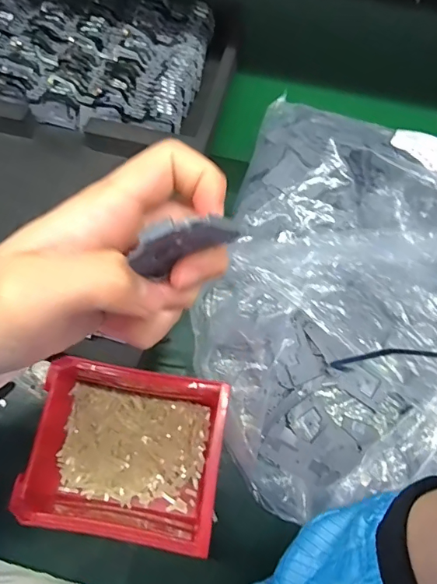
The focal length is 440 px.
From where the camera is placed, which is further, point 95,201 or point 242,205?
point 242,205

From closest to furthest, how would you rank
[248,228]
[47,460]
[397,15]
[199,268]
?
[199,268] → [47,460] → [248,228] → [397,15]

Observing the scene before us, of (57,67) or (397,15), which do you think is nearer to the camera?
(57,67)

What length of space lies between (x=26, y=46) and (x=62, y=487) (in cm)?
42.0

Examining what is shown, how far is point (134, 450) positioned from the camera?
1.108 ft

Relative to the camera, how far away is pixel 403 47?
0.59 metres

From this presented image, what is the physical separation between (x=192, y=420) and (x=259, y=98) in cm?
34.2

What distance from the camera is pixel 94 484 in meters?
0.33

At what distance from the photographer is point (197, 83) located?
45.7 cm

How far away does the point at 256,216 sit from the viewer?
37.2 cm

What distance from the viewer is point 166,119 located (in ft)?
1.35

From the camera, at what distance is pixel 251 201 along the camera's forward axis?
1.269 ft

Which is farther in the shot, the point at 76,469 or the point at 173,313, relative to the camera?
the point at 76,469

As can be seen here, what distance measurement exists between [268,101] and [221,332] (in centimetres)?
26.9

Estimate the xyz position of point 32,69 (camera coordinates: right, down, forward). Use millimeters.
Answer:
(-189, -225, 431)

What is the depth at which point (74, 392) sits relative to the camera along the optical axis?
35.4 centimetres

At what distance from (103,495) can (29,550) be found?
2.48 inches

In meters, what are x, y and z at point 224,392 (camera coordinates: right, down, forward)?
(0.004, 0.068, 0.297)

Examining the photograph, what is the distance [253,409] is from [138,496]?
0.11m

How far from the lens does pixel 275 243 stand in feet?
1.19

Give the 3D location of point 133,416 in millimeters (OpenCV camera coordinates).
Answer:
(-67, 99, 344)

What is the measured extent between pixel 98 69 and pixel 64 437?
1.184ft

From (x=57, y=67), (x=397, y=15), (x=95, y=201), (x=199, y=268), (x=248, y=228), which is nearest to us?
(x=95, y=201)
